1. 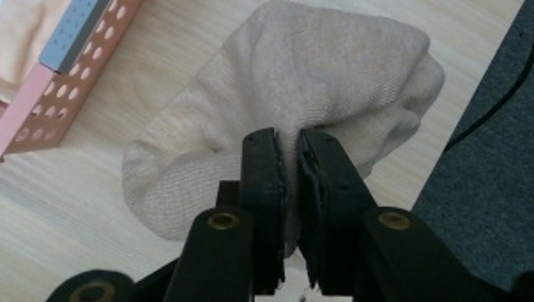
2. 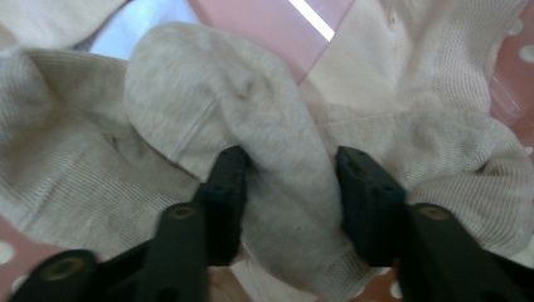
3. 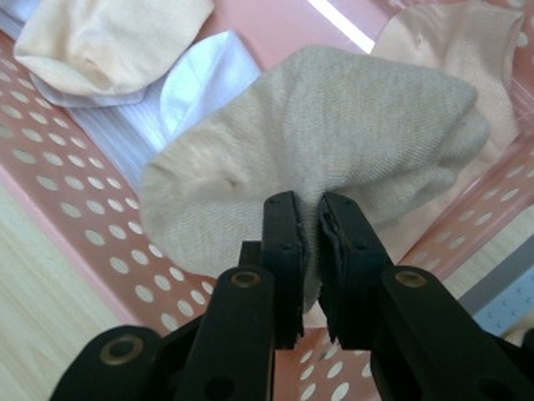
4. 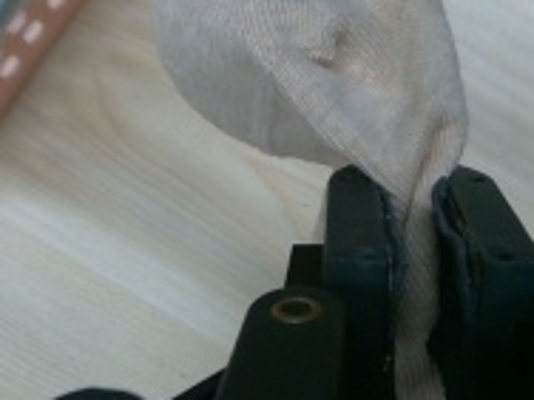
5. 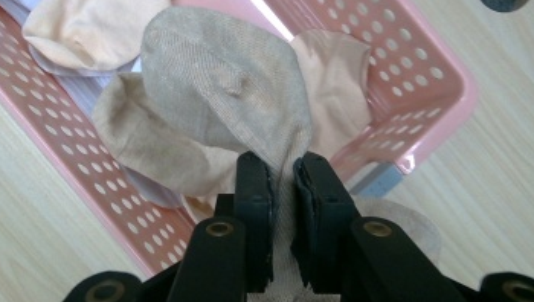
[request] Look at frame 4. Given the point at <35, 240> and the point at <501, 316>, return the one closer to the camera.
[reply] the point at <501, 316>
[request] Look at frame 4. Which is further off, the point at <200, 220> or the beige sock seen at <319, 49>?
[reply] the point at <200, 220>
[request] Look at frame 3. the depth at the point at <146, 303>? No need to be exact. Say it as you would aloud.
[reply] fourteen centimetres
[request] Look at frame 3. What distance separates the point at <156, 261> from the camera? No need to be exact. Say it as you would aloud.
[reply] seventeen centimetres
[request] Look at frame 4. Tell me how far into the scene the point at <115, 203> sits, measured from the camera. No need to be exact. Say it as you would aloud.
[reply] twenty-six centimetres
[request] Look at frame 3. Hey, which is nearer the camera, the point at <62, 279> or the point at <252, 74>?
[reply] the point at <252, 74>
